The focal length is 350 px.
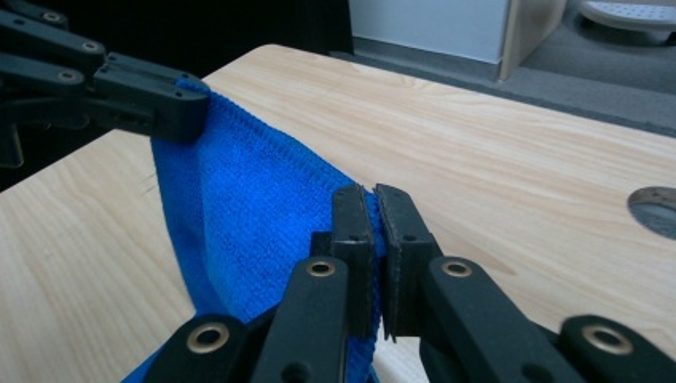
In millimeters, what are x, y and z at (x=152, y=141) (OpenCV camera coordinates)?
(-86, -23, 160)

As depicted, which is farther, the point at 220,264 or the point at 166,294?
the point at 166,294

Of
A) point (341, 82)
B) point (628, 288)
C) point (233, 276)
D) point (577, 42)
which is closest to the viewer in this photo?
point (233, 276)

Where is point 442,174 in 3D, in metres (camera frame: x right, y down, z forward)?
(0.090, -0.014, 0.297)

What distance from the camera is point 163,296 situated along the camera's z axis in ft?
0.855

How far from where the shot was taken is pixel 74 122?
0.129 meters

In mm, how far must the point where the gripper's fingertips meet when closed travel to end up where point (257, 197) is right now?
38

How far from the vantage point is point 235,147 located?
136 millimetres

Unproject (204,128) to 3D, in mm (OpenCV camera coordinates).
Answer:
(-56, -27, 147)

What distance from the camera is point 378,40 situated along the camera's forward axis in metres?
1.683

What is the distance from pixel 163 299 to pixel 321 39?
148.2 cm

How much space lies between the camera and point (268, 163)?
12.5 cm

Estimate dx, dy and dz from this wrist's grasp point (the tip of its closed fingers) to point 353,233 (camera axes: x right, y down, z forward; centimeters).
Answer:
(-0.5, 0.3, -3.5)

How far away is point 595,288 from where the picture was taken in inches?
8.22

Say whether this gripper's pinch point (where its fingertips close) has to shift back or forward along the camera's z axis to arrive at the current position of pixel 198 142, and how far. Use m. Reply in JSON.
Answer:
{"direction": "forward", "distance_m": 0.035}

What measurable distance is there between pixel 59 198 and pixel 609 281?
1.627 feet

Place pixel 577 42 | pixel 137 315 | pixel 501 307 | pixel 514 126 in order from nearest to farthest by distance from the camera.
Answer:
pixel 501 307
pixel 137 315
pixel 514 126
pixel 577 42

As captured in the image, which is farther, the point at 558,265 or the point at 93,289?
the point at 93,289

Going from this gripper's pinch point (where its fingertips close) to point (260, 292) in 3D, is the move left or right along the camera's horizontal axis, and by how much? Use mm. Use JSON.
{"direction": "left", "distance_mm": 33}

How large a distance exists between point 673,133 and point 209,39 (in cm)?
157.3

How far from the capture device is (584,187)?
26.2 centimetres

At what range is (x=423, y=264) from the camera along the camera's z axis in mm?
75

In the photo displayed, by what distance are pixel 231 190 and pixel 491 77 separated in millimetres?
1519

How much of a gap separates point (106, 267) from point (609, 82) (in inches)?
63.47

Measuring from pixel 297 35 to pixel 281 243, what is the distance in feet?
5.417

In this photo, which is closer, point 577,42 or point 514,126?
point 514,126

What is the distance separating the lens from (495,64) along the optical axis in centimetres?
137.5
